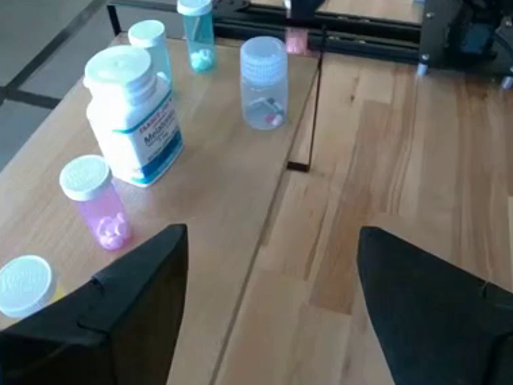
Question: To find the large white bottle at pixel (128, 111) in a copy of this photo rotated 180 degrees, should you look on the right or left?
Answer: right

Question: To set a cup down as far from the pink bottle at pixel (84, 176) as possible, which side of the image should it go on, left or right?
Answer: right

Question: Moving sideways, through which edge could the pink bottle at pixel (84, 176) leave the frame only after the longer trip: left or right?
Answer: right

